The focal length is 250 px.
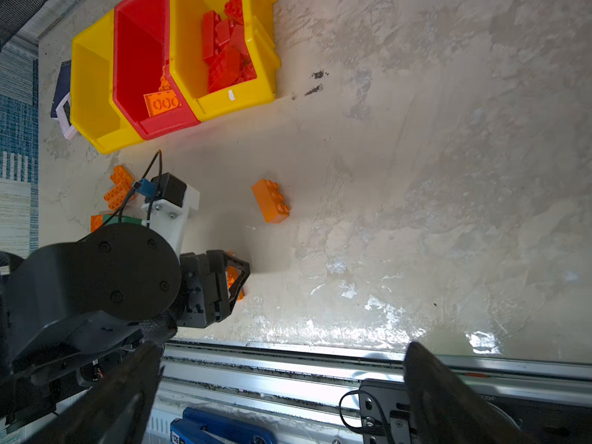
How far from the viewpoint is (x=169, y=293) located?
0.499ft

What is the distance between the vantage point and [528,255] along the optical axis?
22.9cm

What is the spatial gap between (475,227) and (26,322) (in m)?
0.327

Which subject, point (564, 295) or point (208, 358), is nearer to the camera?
point (564, 295)

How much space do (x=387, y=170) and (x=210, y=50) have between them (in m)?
0.283

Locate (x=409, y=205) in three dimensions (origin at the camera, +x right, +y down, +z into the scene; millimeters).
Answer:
(117, -16, 267)

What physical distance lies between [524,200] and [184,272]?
12.47 inches

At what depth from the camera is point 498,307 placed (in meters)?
0.236

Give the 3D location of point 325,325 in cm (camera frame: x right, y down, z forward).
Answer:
(3.4, 11.4, 29.7)

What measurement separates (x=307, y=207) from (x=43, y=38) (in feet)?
2.912

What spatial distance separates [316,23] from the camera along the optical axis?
12.42 inches

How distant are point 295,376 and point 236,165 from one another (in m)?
0.274

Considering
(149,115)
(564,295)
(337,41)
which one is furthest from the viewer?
(149,115)

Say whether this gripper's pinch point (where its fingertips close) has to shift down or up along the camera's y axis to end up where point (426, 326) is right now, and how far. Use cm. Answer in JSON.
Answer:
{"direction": "down", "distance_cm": 4.8}

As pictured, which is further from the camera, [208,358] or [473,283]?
[208,358]

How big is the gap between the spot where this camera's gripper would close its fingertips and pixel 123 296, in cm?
9.5

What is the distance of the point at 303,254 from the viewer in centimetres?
31.0

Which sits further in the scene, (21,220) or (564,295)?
(21,220)

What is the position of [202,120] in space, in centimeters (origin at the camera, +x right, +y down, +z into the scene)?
(-13.3, -13.5, 34.5)

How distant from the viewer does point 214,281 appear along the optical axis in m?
0.246

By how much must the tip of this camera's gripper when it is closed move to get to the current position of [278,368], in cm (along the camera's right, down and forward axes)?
(-1.7, 12.5, 22.4)

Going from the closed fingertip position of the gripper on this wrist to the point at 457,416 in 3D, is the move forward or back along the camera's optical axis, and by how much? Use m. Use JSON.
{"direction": "back", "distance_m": 0.025}

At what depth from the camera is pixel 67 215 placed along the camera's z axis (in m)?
0.537

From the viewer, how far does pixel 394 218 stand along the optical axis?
0.272 metres

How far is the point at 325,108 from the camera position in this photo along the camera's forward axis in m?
0.306

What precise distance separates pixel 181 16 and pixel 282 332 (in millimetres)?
406

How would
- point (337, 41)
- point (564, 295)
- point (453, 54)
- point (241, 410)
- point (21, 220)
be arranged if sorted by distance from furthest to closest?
point (21, 220) > point (241, 410) > point (337, 41) > point (453, 54) > point (564, 295)
